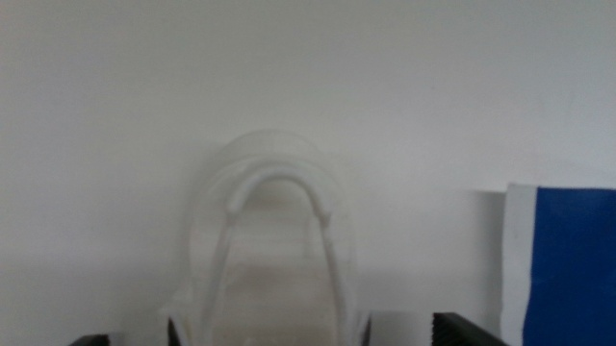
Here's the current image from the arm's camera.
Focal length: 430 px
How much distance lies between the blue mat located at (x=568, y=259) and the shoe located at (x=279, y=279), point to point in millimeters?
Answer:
88 mm.
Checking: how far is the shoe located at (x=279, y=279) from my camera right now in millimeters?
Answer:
128 mm.
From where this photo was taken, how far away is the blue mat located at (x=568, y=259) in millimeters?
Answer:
133 mm.
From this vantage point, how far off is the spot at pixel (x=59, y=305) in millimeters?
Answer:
129 mm.
